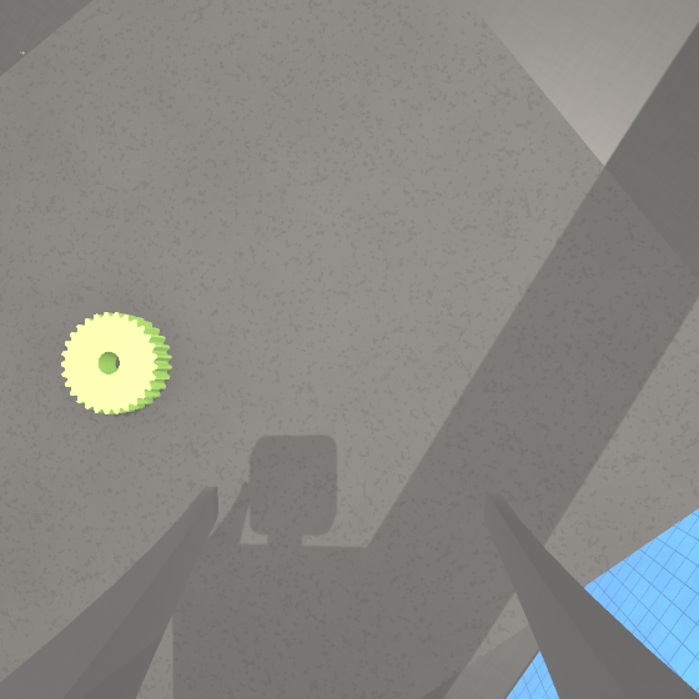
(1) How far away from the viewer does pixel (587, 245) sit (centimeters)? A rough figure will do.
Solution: about 24 cm
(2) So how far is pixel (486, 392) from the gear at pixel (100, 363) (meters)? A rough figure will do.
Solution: about 0.18 m
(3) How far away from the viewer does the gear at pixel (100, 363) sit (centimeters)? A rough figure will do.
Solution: about 25 cm
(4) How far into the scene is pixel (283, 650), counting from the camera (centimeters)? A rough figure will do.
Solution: about 24 cm
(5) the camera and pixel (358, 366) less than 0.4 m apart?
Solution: yes
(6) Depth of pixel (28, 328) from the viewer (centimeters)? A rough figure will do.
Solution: about 26 cm
